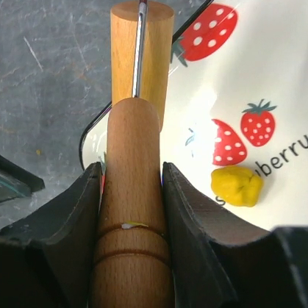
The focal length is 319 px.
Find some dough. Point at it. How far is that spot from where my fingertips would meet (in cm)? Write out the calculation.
Where the fingertips would meet: at (133, 169), depth ≈ 14.9 cm
Dough: at (237, 185), depth ≈ 28.7 cm
Ahead = object depth - fingertip depth = 28.7 - 14.9 = 13.8 cm
Right of the fingertips ≈ 9.3 cm
Down from the fingertips ≈ 3.1 cm
Total distance = sqrt(ahead^2 + right^2 + down^2) = sqrt(13.8^2 + 9.3^2 + 3.1^2) = 16.9 cm
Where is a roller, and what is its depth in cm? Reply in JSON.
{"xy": [142, 51], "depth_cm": 17.8}
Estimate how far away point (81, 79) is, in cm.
42.4
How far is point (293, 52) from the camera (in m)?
0.281
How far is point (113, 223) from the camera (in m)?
0.110
